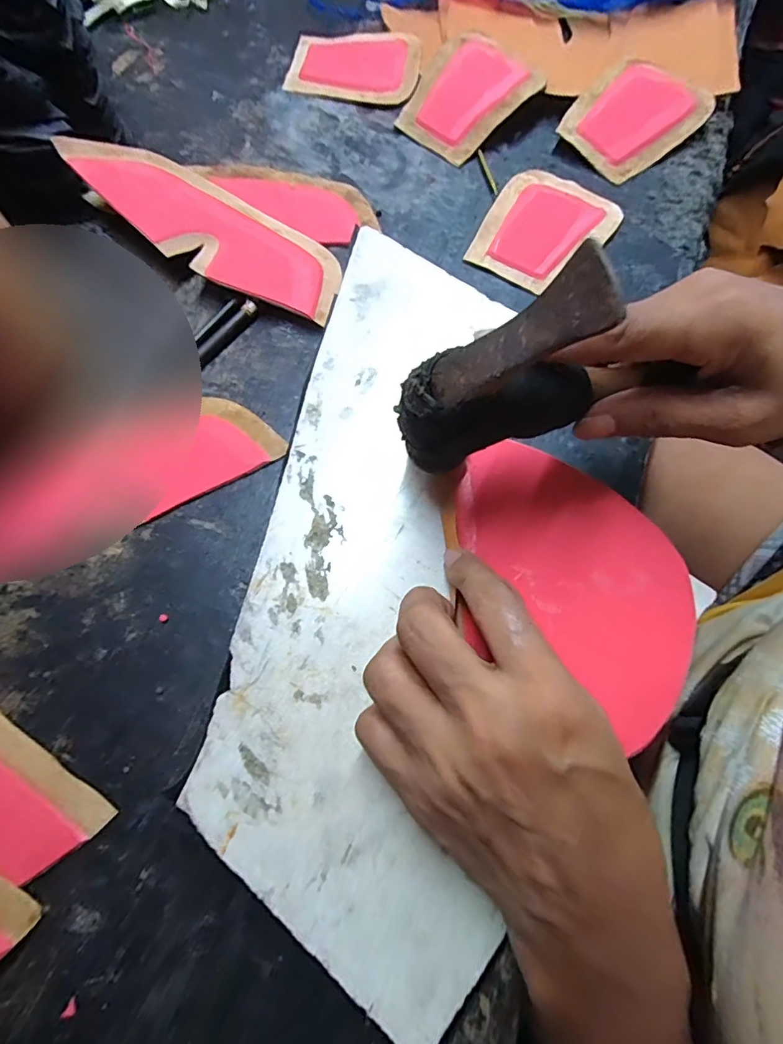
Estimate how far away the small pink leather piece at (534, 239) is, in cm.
32.9
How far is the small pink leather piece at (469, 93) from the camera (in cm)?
36.4
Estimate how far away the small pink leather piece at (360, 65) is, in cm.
38.9
